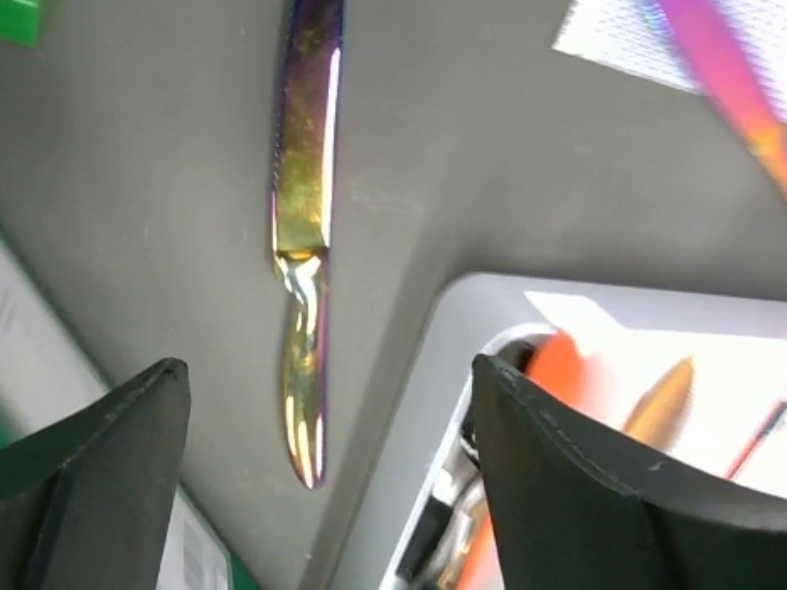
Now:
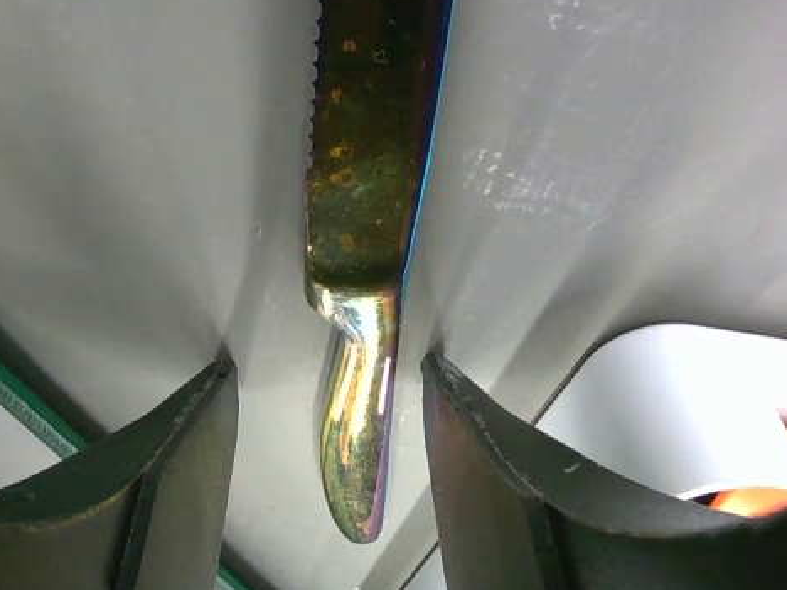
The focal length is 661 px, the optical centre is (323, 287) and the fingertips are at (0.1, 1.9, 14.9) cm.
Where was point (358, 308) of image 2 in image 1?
[303, 276]
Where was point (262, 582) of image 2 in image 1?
[239, 544]
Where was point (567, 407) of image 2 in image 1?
[430, 336]
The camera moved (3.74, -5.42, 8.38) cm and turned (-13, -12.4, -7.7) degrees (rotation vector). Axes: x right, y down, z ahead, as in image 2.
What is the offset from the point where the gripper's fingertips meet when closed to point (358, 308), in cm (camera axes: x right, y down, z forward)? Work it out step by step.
Same point in image 1: (303, 276)
Lens distortion: small
With the camera's turn undone = (303, 276) rotated by (13, 12.4, 7.7) degrees = (462, 128)
Parallax in y = 128 - 308 = -180 px
Pixels from centre = 128 - 287 = -159 px
Depth = (focal length * move down - pixels from centre * move ahead) / parallax = (661 * (-5.42) - (-159) * 8.38) / (-180) = (-3582.62 - (-1332.42)) / (-180) = -2250.2 / (-180) = 12.5 cm
Right of the camera = (x - centre x) * depth / focal length = (358 - 323) * 12.5 / 661 = 0.7 cm
Down from the camera = (y - centre y) * depth / focal length = (308 - 287) * 12.5 / 661 = 0.4 cm
From the fingertips = (right, down, depth) - fingertips = (0.7, 0.4, 12.5) - (0.1, 1.9, 14.9) = (0.6, -1.5, -2.4) cm
Is that point where the fingertips would close? no
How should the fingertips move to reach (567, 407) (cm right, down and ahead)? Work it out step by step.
Same point in image 1: (430, 336)
Lens distortion: small
With the camera's turn undone = (430, 336) rotated by (13, 12.4, 7.7) degrees = (588, 209)
Parallax in y = 209 - 407 = -198 px
Pixels from centre = 209 - 287 = -78 px
Depth = (focal length * move down - pixels from centre * move ahead) / parallax = (661 * (-5.42) - (-78) * 8.38) / (-198) = (-3582.62 - (-653.64)) / (-198) = -2928.98 / (-198) = 14.8 cm
Right of the camera = (x - centre x) * depth / focal length = (567 - 323) * 14.8 / 661 = 5.5 cm
Down from the camera = (y - centre y) * depth / focal length = (407 - 287) * 14.8 / 661 = 2.7 cm
From the fingertips = (right, down, depth) - fingertips = (5.5, 2.7, 14.8) - (0.1, 1.9, 14.9) = (5.4, 0.8, -0.1) cm
Is that point where the fingertips would close? no
